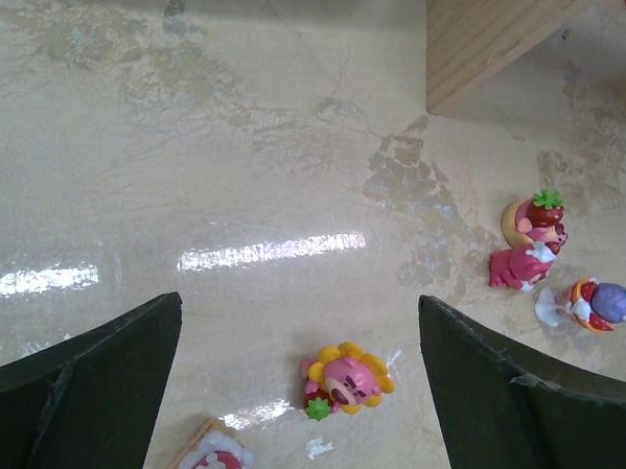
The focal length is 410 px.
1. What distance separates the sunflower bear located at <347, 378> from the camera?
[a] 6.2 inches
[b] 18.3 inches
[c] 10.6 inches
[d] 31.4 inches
c
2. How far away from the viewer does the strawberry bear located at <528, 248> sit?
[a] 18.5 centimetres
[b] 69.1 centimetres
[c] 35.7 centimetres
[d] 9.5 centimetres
c
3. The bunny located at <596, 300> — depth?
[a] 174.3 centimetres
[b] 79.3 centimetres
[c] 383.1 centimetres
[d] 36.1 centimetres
d
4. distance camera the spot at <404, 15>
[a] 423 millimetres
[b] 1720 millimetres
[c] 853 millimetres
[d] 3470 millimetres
a
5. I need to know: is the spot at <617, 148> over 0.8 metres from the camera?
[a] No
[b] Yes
a
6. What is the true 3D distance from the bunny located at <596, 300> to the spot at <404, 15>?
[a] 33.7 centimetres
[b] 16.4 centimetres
a
